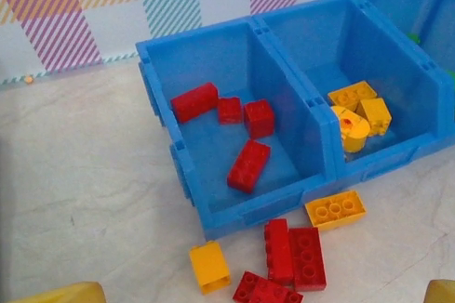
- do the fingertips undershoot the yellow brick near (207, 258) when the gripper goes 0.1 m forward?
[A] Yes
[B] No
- A
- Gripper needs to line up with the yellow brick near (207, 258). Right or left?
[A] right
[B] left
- B
